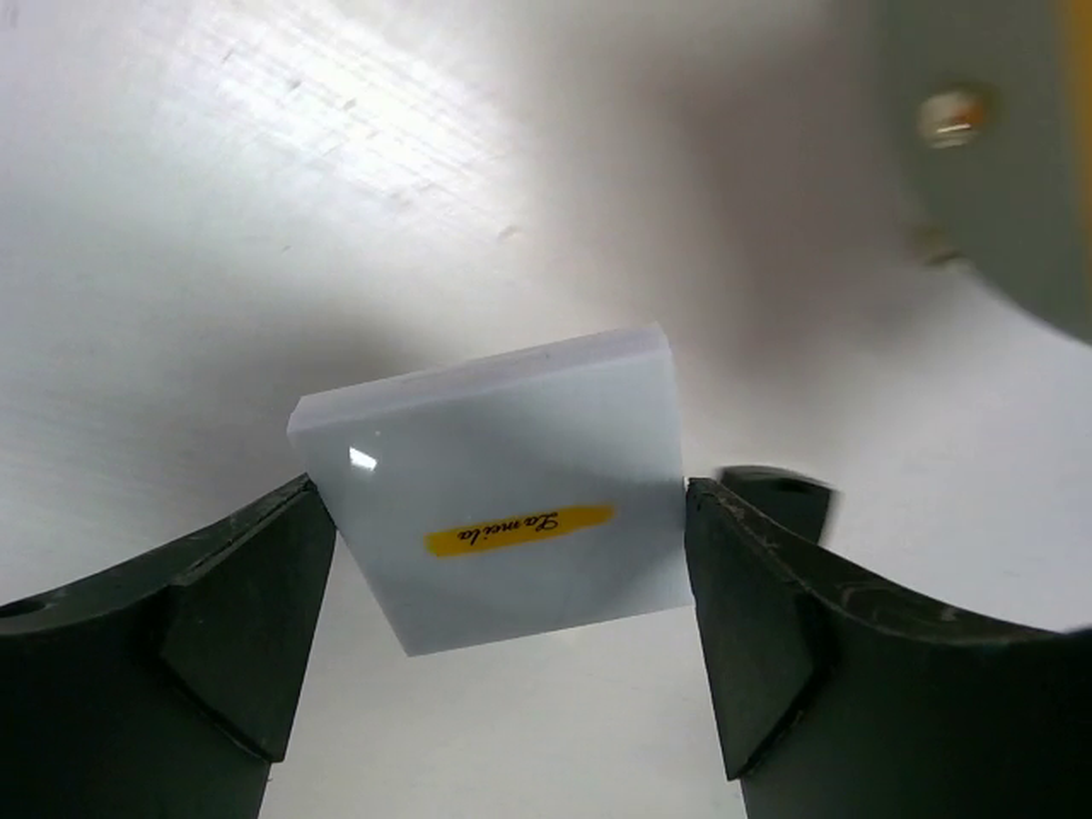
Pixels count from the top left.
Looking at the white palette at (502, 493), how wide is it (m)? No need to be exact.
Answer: Approx. 0.07 metres
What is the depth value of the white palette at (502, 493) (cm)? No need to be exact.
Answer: Approx. 14 centimetres
